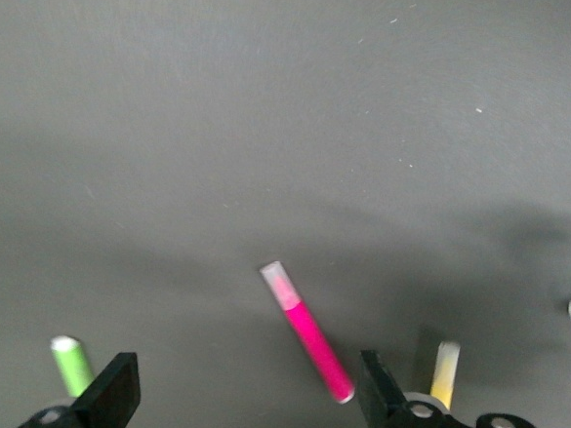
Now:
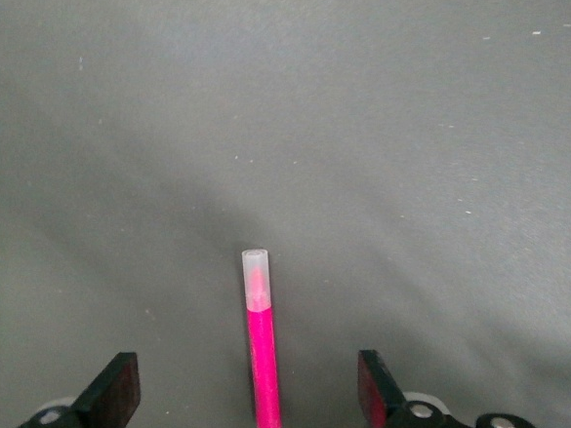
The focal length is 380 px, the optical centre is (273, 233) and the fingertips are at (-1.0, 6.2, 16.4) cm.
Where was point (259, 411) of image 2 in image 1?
[326, 381]
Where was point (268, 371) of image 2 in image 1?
[322, 349]
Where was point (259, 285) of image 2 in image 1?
[283, 288]
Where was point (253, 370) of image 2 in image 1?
[308, 351]
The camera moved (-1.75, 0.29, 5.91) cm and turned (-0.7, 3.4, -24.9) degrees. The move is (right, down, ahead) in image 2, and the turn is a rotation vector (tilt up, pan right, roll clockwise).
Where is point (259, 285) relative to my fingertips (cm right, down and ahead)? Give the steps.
Match in image 1: (283, 288)
Lens distortion: small
Corrected for the turn = (283, 288) rotated by (0.7, -3.4, 24.9) degrees = (238, 278)
Shift in x = 238 − 259 = -21 px
Pixels from centre = 238 − 273 = -35 px
Depth = (focal length × move right − pixels from centre × move ahead) / shift = (380 × (-1.75) − (-35) × 5.91) / (-21) = (-665 − (-206.85)) / (-21) = -458.15 / (-21) = 21.8 cm
Right of the camera = (x − centre x) × depth / focal length = (259 − 273) × 21.8 / 380 = -0.8 cm
Down from the camera = (y − centre y) × depth / focal length = (285 − 233) × 21.8 / 380 = 3.0 cm
Offset = (right, down, depth) − fingertips = (-0.8, 3.0, 21.8) − (-1.0, 6.2, 16.4) = (0.2, -3.2, 5.4) cm
If I closed now, would that point be between the fingertips? no
